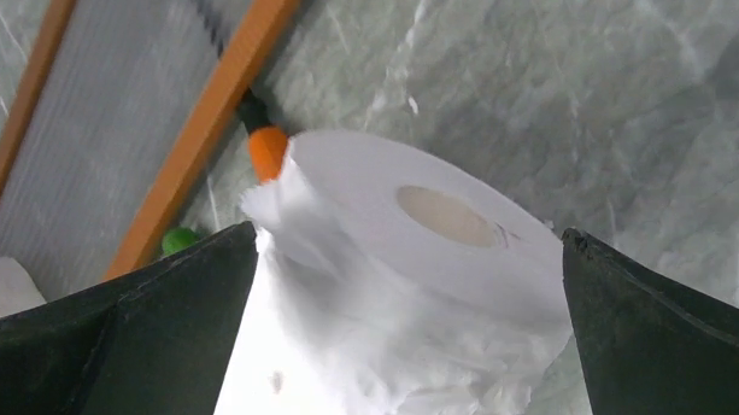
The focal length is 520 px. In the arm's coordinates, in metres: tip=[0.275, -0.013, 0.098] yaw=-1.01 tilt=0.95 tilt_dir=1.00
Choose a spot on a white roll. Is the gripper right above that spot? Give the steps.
White roll: at (406, 309)
Where the gripper would land: (405, 237)
Gap right in the image ≈ 0.009 m
Gap up in the image ≈ -0.016 m
Image right, in the arm's axes = (cos(yaw), sin(yaw)) = (cos(-1.01), sin(-1.01)) = (0.532, -0.847)
Image up, in the arm's axes = (-sin(yaw), cos(yaw)) = (0.847, 0.532)
Move = gap right × image right + gap up × image up = 0.009 × (0.532, -0.847) + (-0.016) × (0.847, 0.532) = (-0.009, -0.016) m
New position = tip + move = (0.275, -0.013) + (-0.009, -0.016) = (0.266, -0.029) m
Distance to move = √((-0.009)² + (-0.016)²) = 0.018 m
Lined up (within 0.02 m)? 0.018 < 0.02, so yes
